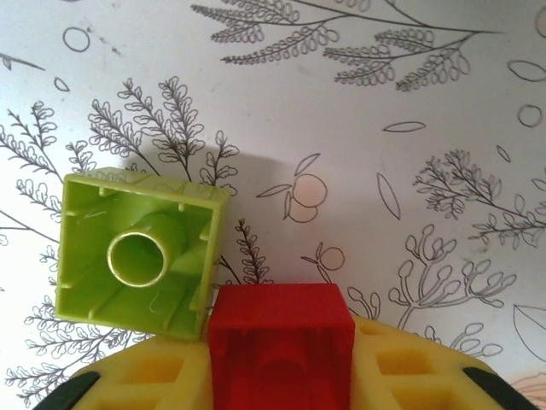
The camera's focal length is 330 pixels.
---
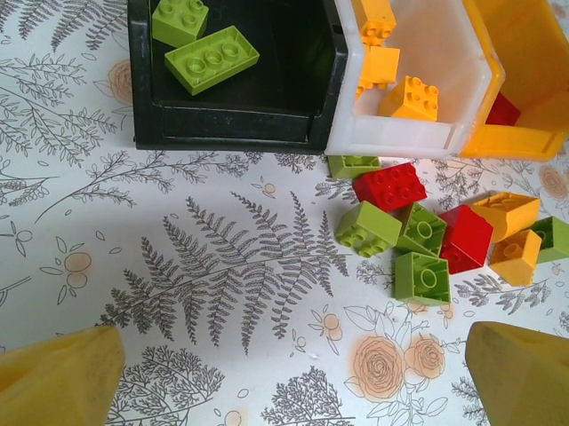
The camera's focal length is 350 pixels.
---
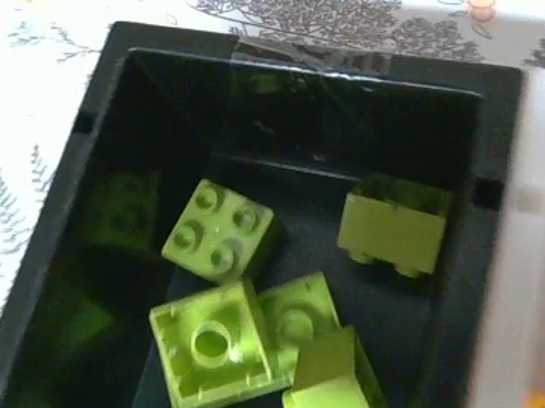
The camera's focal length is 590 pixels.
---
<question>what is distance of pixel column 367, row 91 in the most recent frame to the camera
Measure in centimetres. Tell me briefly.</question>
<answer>It's 16.2 centimetres away.</answer>
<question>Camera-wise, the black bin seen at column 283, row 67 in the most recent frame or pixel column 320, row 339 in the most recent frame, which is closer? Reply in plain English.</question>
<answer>Going with the black bin seen at column 283, row 67 in the most recent frame.</answer>
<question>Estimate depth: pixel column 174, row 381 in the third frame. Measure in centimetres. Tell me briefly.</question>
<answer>It's 19.0 centimetres away.</answer>
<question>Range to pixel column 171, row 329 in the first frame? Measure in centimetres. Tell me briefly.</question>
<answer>Approximately 8.0 centimetres.</answer>
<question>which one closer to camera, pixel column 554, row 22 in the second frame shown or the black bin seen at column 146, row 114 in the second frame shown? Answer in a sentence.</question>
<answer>The black bin seen at column 146, row 114 in the second frame shown is closest.</answer>
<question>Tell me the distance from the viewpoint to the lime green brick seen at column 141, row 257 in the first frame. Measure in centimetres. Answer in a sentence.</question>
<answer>The lime green brick seen at column 141, row 257 in the first frame sits about 8.4 centimetres away.</answer>
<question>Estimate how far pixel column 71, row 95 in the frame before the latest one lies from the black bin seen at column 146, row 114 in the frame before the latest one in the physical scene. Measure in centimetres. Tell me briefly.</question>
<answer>It comes to 7.4 centimetres.</answer>
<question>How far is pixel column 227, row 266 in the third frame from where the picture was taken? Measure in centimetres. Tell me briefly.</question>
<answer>That's 20.4 centimetres.</answer>
